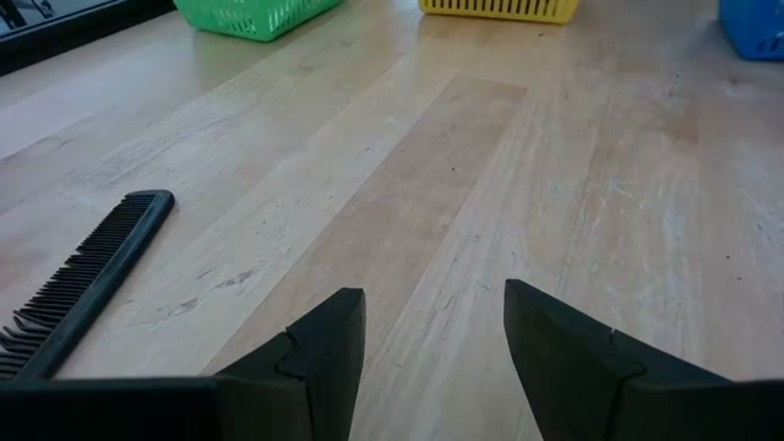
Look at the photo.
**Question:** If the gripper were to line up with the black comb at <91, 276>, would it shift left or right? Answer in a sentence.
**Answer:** Compared with the jaws, the black comb at <91, 276> is off to the left.

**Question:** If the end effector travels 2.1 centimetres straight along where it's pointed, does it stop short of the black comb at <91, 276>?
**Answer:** yes

